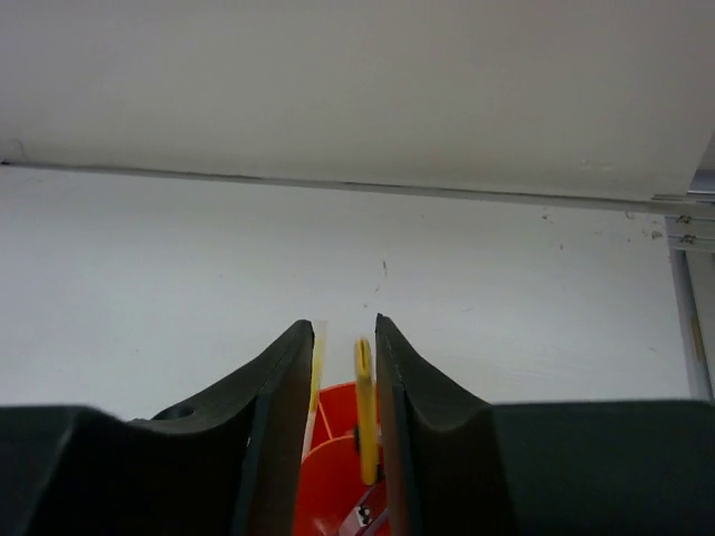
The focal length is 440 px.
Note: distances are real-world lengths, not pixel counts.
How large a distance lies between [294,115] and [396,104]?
131mm

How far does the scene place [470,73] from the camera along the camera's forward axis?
1.414 ft

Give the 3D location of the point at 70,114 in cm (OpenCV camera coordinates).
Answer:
(-44.1, -24.0, 66.7)

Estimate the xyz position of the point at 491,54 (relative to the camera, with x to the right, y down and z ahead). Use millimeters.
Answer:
(123, -204, 412)

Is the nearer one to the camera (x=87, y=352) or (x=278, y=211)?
(x=87, y=352)

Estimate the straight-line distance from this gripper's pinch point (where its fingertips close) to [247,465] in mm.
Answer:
85

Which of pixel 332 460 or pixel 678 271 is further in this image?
pixel 678 271

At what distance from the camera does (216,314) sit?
45.4cm

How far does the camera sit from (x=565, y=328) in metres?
0.373

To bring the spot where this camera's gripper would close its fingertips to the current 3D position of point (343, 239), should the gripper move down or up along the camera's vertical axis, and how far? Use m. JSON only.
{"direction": "up", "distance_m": 0.055}

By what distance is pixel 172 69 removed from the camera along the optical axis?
0.544m

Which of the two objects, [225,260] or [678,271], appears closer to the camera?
[678,271]

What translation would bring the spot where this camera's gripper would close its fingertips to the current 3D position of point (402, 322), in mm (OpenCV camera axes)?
(45, 28, 258)

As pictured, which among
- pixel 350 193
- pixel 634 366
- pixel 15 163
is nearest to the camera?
pixel 634 366

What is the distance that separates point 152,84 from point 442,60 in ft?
1.251

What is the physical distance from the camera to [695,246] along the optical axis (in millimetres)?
419

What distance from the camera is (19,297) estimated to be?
530mm

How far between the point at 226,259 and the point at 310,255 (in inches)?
3.97

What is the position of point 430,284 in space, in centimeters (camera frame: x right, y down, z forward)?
(6.9, 1.3, 43.1)

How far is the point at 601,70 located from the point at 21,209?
79.7 cm

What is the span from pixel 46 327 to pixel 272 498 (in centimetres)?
52.3

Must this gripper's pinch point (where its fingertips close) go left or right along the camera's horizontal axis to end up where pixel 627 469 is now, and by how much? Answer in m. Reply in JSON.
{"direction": "right", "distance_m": 0.024}

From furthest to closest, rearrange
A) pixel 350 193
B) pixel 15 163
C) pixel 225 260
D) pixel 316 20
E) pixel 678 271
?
pixel 15 163 → pixel 350 193 → pixel 225 260 → pixel 316 20 → pixel 678 271

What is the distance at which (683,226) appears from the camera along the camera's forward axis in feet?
1.432

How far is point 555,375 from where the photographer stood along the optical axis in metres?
0.346

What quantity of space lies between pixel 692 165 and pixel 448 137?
0.788 ft

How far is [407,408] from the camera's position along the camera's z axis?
0.076m
